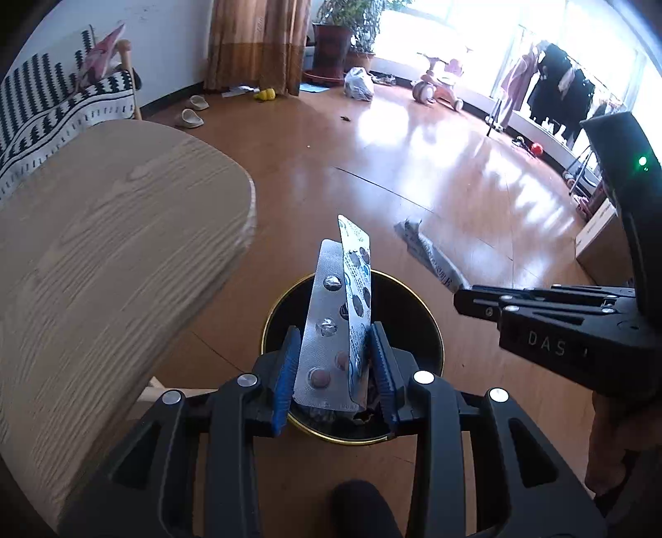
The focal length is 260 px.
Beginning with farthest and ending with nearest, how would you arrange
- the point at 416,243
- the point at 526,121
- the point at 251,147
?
the point at 526,121 → the point at 251,147 → the point at 416,243

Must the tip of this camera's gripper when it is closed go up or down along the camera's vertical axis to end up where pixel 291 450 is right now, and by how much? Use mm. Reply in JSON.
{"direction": "down", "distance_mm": 332}

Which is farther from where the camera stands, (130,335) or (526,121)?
(526,121)

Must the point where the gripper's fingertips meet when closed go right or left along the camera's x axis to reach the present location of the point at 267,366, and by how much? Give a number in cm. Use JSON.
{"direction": "left", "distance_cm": 2.3}

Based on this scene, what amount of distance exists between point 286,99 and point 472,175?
1305 mm

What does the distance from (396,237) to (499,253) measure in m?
0.46

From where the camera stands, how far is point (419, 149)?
1227 mm

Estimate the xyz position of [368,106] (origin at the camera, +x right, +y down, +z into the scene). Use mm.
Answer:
(270, -1178, 1572)

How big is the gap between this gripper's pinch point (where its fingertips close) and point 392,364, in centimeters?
5.0

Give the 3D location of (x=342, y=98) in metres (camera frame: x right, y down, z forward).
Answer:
(0.082, -1.261, 1.595)

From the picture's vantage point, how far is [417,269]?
0.72 m

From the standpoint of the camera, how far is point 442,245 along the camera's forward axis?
0.80 m

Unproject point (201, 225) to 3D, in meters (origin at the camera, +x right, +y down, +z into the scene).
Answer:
(-0.081, -0.026, 0.143)

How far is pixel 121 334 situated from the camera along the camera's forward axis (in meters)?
0.09

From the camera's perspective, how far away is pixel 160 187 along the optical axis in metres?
0.16

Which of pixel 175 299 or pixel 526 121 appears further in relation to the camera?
pixel 526 121

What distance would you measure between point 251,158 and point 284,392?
3.490ft

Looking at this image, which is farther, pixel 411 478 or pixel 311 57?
pixel 311 57

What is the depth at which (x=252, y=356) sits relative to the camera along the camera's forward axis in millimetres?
519

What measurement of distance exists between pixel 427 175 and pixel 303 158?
1.865 ft

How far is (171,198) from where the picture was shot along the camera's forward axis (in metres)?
0.15

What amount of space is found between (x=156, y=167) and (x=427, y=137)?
161.1cm

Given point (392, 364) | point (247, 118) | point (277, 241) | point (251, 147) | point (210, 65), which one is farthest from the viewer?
point (210, 65)

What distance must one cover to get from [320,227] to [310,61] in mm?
1954

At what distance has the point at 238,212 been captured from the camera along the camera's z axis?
0.504ft

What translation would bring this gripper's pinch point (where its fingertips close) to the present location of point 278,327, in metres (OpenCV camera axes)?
(-0.070, 0.043, 0.193)

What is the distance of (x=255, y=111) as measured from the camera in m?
1.29
